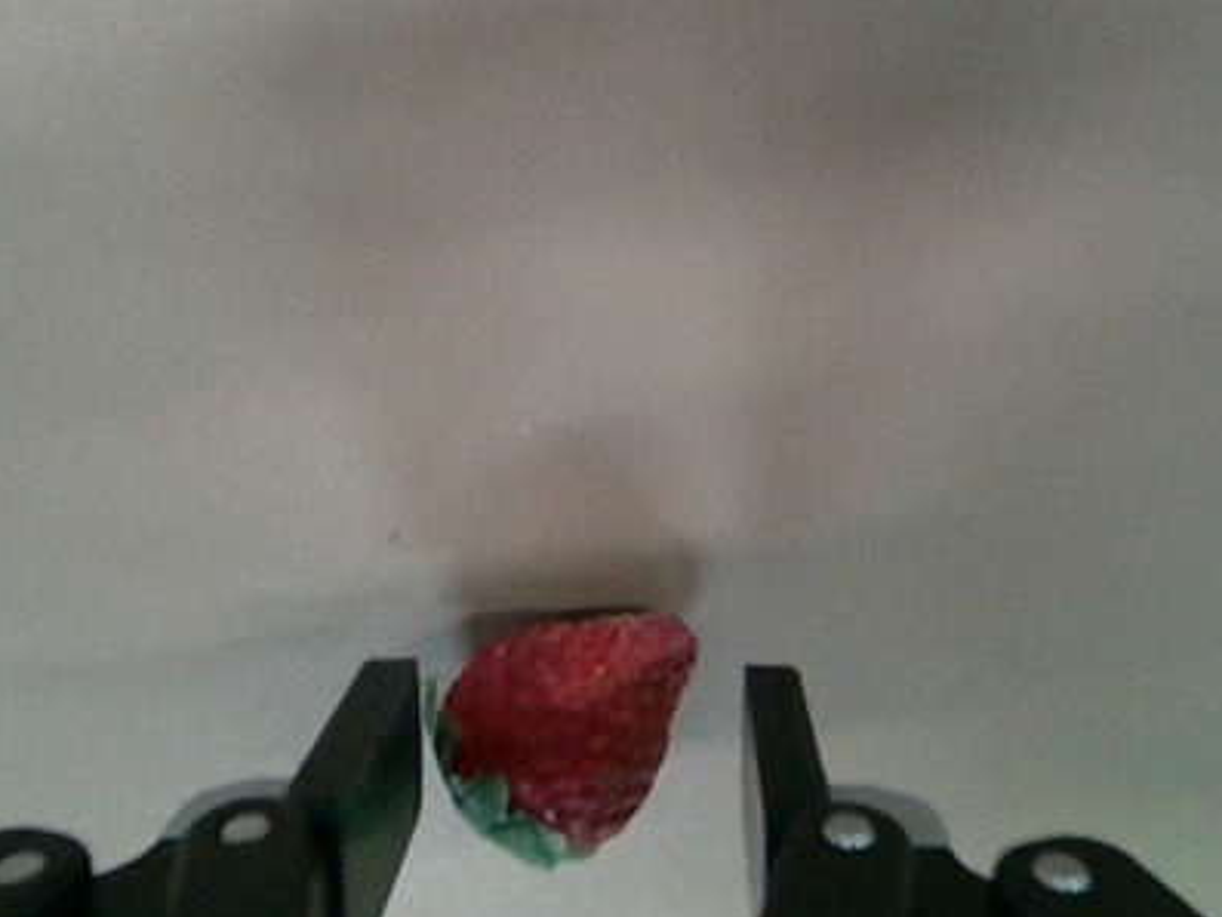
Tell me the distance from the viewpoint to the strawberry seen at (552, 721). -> approximately 5.9 in
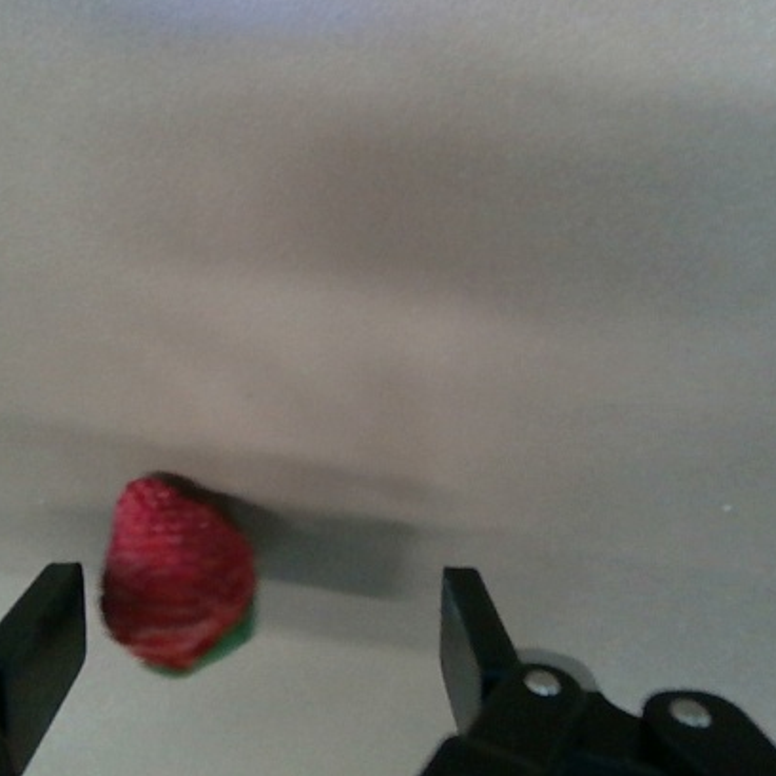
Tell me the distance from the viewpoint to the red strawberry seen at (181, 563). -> approximately 5.6 in
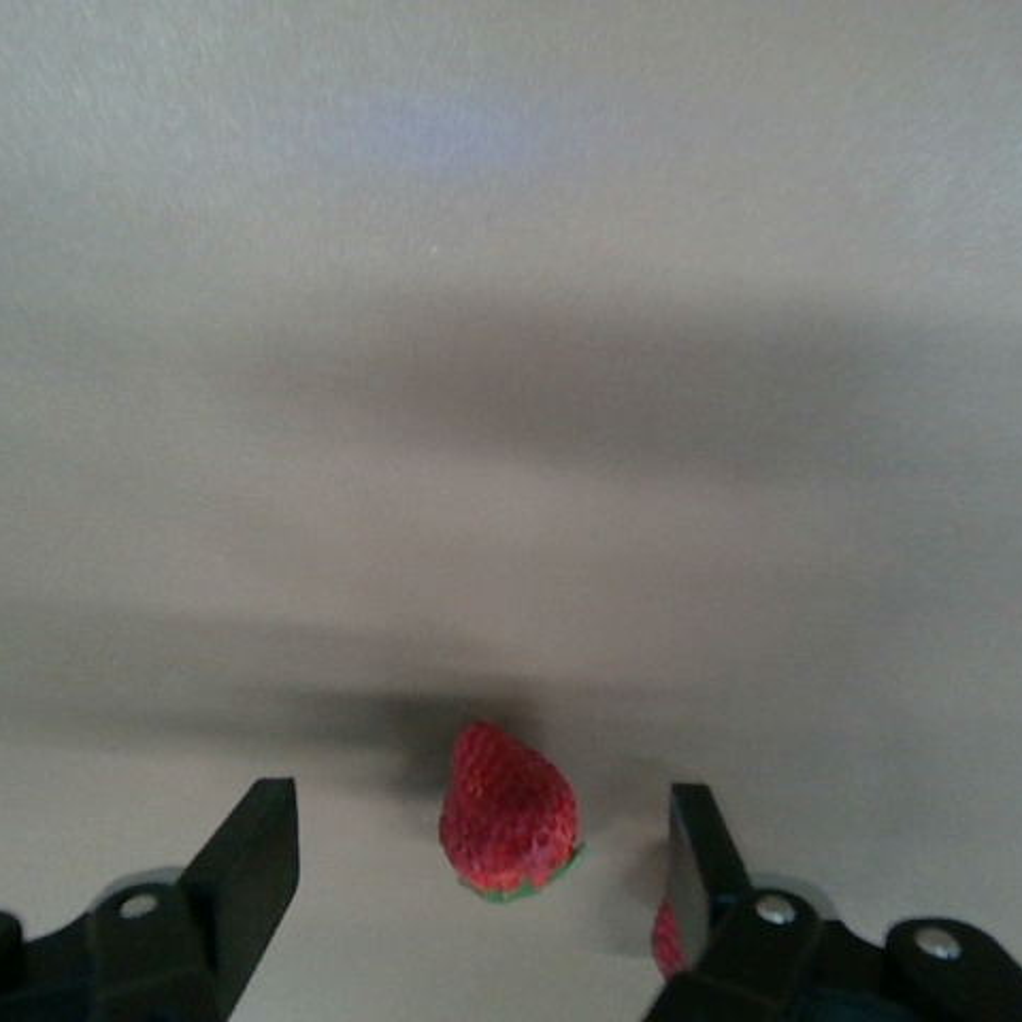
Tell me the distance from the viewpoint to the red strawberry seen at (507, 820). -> approximately 6.9 in
